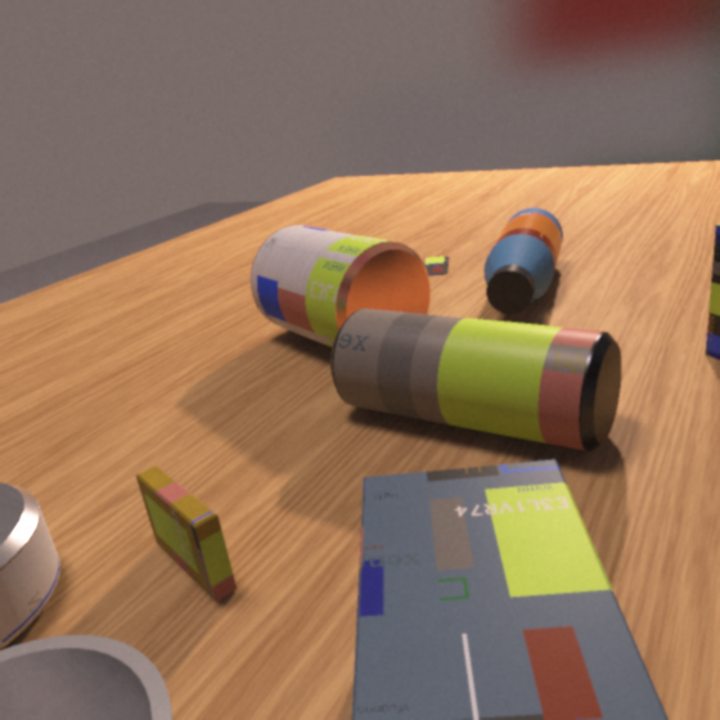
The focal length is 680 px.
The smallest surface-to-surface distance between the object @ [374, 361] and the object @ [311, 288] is 0.018 m.
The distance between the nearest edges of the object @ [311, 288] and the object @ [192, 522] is 0.152 m.
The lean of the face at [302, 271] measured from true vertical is 36°.
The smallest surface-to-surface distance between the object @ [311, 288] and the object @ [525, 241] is 0.039 m.
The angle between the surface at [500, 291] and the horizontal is 90°.
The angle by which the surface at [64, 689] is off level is 71°.
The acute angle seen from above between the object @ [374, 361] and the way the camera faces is 54°.
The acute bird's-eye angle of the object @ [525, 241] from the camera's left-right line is 71°.
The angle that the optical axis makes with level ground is 23°.
